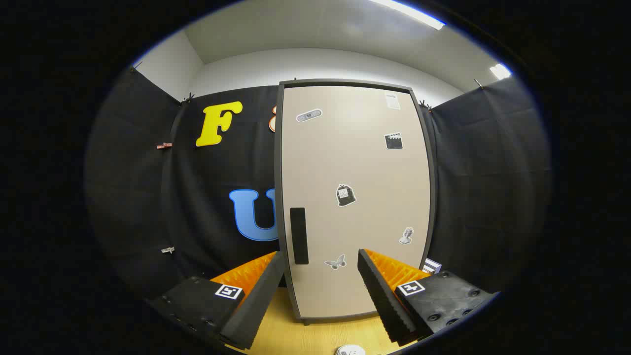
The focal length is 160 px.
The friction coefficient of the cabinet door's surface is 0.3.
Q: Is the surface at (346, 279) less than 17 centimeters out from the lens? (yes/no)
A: No
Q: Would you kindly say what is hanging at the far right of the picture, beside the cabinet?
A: A black curtain
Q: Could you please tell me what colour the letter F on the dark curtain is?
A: The letter F is yellow.
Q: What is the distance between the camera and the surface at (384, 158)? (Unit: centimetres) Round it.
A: 32 centimeters from the camera.
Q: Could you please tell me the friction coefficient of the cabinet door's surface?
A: The friction coefficient of the cabinet door's surface is 0.3.
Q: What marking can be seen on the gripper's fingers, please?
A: Black-and-white square markers
